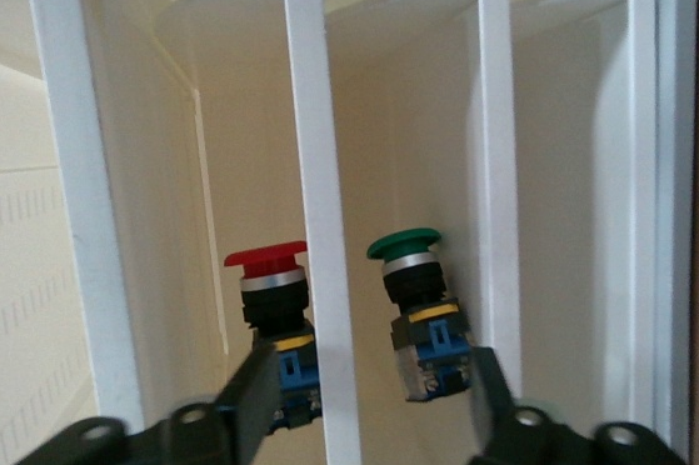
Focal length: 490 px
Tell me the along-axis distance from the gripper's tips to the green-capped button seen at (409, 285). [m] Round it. ~0.07 meters.
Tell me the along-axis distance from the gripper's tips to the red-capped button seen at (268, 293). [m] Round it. ~0.05 meters.
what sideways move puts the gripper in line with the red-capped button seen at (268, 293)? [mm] Left by 49 millimeters.
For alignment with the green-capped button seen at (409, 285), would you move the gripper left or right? Right.
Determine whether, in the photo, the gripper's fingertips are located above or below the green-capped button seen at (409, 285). Below.
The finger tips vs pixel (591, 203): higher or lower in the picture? Lower.
